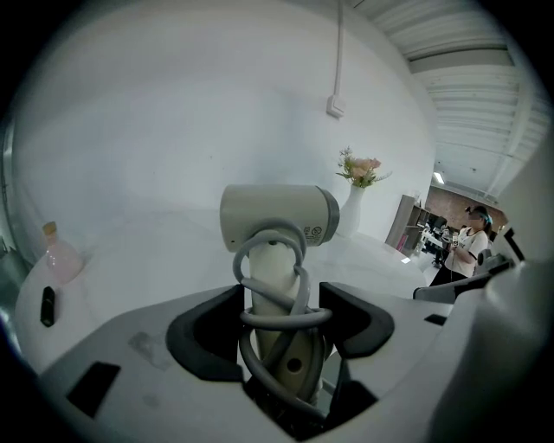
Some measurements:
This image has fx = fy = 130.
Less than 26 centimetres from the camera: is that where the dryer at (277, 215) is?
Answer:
Yes
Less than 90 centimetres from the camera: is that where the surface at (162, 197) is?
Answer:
Yes
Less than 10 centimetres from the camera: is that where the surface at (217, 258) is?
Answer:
No
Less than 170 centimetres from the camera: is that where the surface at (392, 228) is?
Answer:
Yes
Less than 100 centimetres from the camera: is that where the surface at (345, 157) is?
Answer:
Yes
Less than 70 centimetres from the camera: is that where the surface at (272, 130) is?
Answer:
Yes
